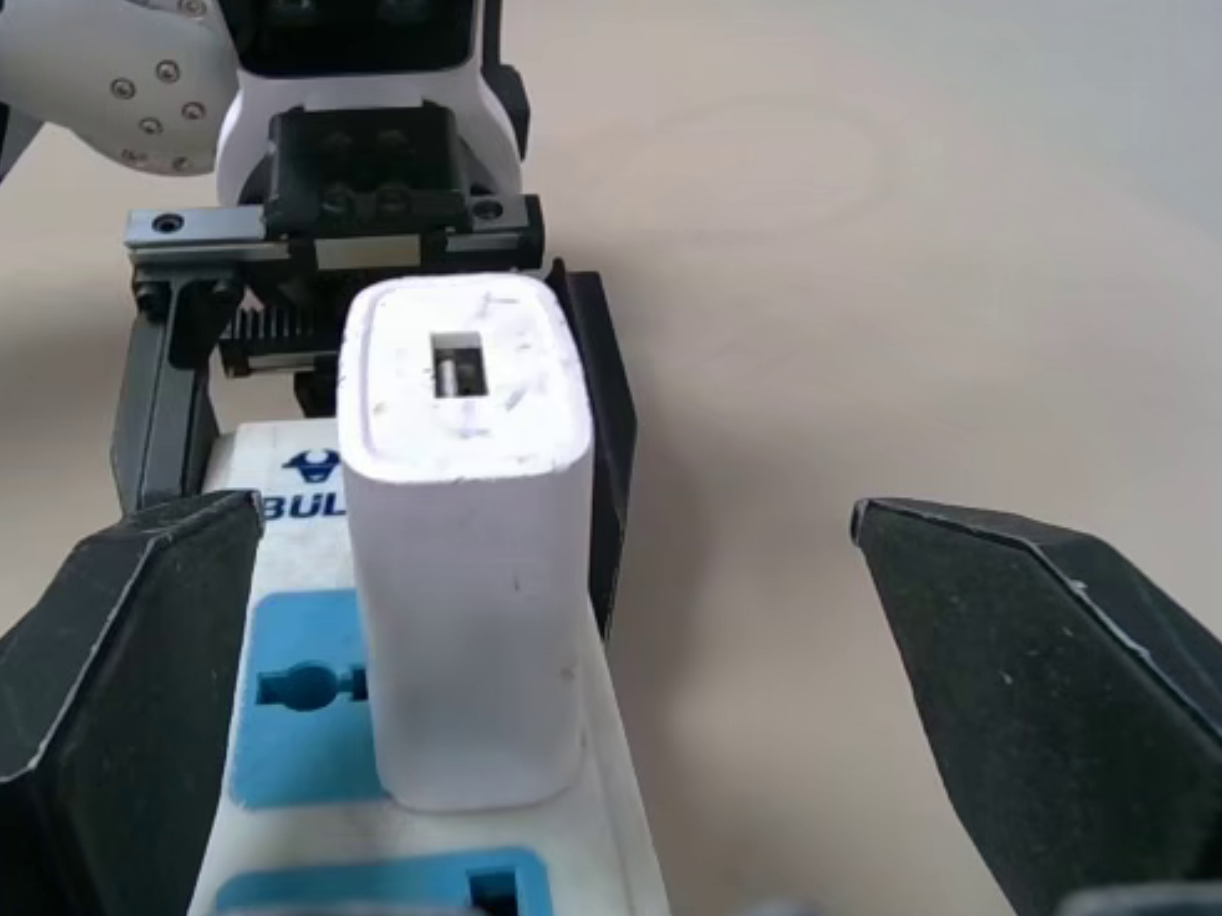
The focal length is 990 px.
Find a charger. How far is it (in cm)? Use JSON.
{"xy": [464, 538], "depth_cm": 9.5}
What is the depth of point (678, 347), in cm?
25.8
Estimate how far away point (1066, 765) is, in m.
0.071
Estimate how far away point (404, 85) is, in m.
0.184
